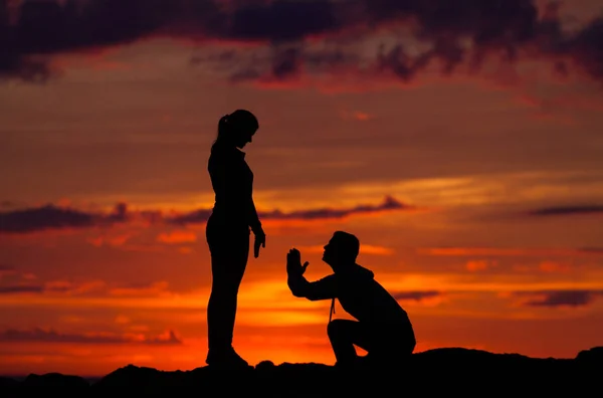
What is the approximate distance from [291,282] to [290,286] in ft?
0.21

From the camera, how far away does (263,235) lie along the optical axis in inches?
728

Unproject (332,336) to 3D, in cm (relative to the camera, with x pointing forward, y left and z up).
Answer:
(1656, -45, -203)

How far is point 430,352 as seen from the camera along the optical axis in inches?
696

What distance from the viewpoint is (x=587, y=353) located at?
18.8 meters

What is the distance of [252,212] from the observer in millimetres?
18344

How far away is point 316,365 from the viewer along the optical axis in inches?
707

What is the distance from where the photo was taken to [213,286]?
1816cm

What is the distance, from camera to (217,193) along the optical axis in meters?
18.3

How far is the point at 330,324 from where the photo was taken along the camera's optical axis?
16.6 metres

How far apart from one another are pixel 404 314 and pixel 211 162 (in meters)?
4.19

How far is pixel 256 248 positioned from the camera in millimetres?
18453

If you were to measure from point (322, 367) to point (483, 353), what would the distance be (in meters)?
2.58

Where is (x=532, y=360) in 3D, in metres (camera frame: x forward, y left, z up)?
(18.12, -3.73, -2.61)

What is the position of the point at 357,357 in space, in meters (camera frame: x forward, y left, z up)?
(16.83, -0.84, -2.38)
